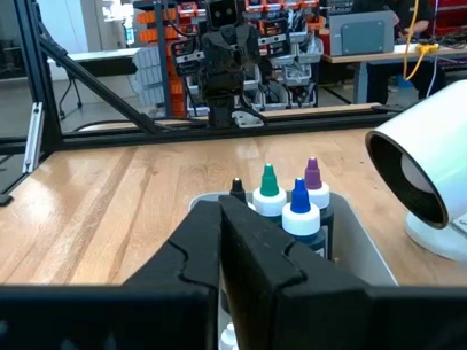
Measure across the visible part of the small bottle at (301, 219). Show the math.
Real size ≈ 2.8 cm
Endpoints: (283, 223), (319, 216)
Apparent size = √((319 - 283)² + (223 - 216)²) = 37 px
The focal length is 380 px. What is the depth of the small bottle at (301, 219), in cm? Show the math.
Depth = focal length × real size / apparent size = 380 × 2.8 / 37 = 28.8 cm
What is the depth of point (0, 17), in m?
4.464
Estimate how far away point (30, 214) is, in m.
0.526
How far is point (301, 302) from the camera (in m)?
0.052
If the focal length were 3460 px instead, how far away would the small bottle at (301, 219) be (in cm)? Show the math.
Depth = focal length × real size / apparent size = 3460 × 2.8 / 37 = 261.8 cm
